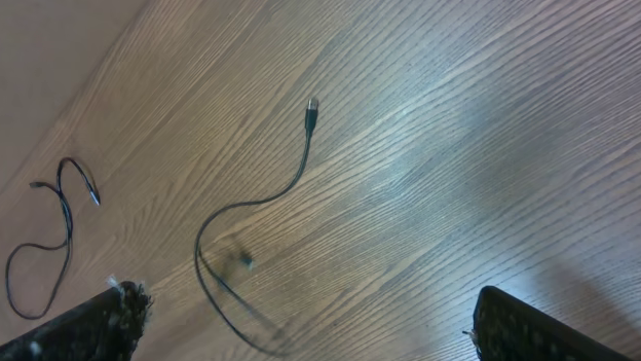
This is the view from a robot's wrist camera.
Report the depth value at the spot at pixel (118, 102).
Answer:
57.1 cm
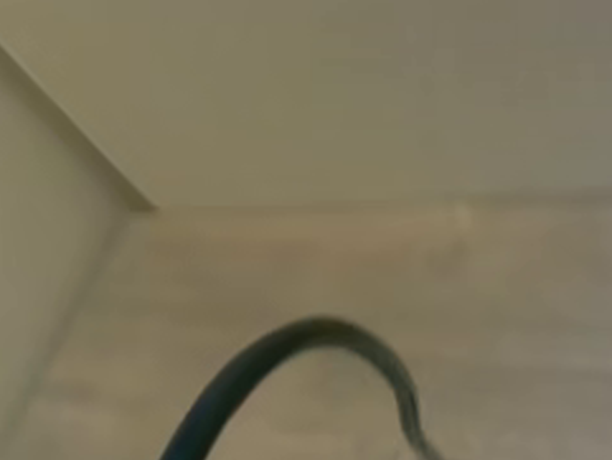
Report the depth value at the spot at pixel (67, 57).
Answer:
86.7 cm
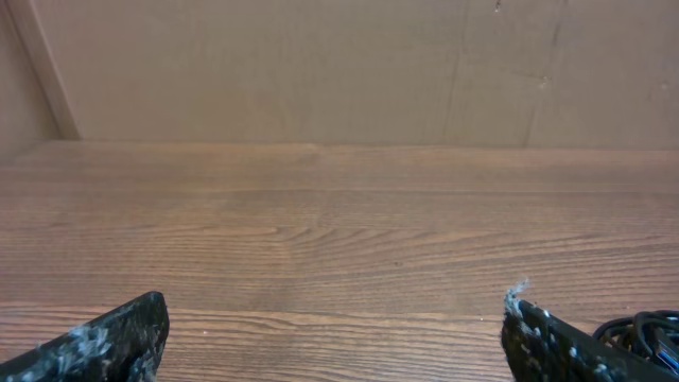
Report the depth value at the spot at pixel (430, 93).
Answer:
57.9 cm
